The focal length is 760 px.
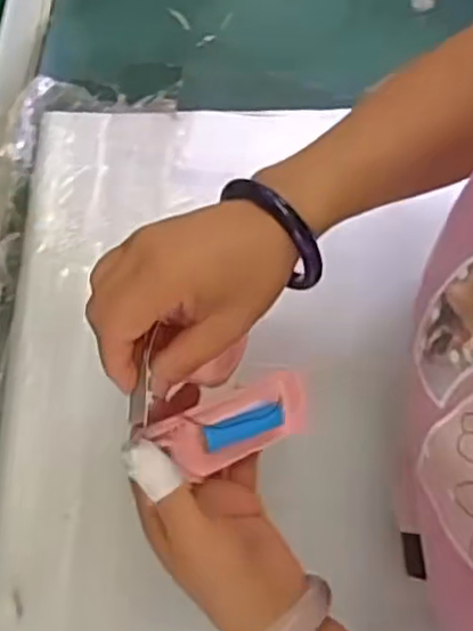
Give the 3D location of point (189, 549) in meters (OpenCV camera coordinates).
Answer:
(-0.026, 0.120, 0.407)

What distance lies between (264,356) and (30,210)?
227mm

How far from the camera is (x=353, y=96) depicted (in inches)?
26.24

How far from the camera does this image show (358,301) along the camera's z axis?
1.870 ft

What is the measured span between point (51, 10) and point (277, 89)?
0.738 ft

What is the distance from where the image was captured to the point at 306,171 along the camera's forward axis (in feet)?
1.315

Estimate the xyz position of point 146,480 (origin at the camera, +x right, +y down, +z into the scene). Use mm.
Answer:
(-46, 81, 386)

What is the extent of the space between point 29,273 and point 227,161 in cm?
18.8

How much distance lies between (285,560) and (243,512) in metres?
0.038

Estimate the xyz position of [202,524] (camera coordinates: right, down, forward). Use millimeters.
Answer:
(-19, 109, 413)

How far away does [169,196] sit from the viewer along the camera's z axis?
62.0cm

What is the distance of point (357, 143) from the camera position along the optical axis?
0.395m

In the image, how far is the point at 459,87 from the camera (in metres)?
0.390

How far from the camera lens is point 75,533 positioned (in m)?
0.562

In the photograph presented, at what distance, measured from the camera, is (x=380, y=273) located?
22.24 inches

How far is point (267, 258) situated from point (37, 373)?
0.861 feet

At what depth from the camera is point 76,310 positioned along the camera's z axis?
582 mm

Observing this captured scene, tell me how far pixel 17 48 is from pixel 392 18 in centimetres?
34.5
